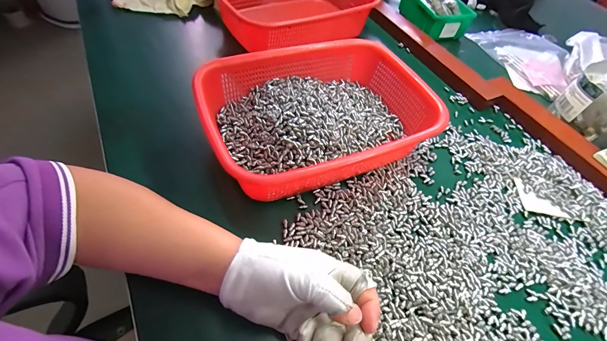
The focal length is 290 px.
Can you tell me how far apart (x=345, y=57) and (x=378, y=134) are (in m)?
0.132

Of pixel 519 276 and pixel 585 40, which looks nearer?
pixel 519 276

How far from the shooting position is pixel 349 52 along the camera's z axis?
441 mm

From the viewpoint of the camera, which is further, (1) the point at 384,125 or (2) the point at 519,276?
(1) the point at 384,125

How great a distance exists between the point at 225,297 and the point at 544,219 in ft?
1.280

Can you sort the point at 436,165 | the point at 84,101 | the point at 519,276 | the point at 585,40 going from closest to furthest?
the point at 519,276
the point at 436,165
the point at 585,40
the point at 84,101

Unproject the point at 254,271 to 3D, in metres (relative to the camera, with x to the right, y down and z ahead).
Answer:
(-0.036, 0.075, 0.218)

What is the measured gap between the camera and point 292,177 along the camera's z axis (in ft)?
0.929

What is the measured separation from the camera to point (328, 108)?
0.391 metres

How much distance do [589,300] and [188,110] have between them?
90.8cm

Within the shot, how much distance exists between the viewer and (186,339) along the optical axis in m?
0.263

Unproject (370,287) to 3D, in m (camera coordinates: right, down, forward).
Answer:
(0.054, 0.094, 0.236)

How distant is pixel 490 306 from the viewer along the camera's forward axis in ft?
0.966

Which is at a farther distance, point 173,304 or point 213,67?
point 213,67

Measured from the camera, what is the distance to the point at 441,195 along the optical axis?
1.228 feet

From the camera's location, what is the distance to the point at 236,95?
415mm

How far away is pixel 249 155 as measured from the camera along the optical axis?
14.16 inches

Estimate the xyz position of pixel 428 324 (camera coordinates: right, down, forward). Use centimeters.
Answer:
(11.8, 14.5, 27.6)

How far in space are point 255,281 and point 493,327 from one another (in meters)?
0.240

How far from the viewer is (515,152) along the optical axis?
0.418 metres

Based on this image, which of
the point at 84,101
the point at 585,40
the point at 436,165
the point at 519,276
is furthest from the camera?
the point at 84,101

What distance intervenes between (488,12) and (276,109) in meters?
0.686

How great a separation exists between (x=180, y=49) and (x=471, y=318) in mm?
727
